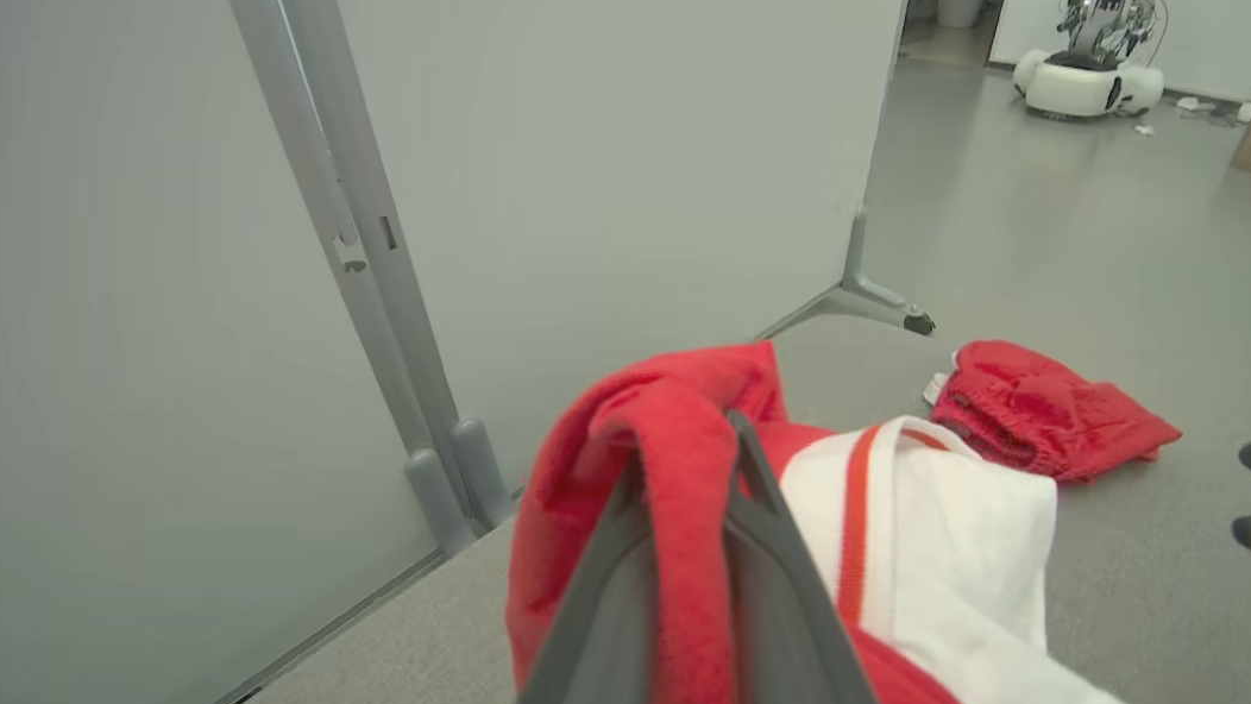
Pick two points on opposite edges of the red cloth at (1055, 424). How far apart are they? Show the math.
Physical size ≈ 15.6 cm
Edge pixels: (949, 379), (1135, 458)
Apparent size = √((1135 − 949)² + (458 − 379)²) = 202 px
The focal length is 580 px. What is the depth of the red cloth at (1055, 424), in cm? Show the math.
Distance = focal length × physical size / apparent size = 580 × 15.6 / 202 = 44.8 cm
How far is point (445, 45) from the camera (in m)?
0.488
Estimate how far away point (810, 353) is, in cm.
61.0
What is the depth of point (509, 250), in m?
0.622
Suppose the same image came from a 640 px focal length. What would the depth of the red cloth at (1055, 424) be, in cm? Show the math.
Distance = focal length × physical size / apparent size = 640 × 15.6 / 202 = 49.4 cm
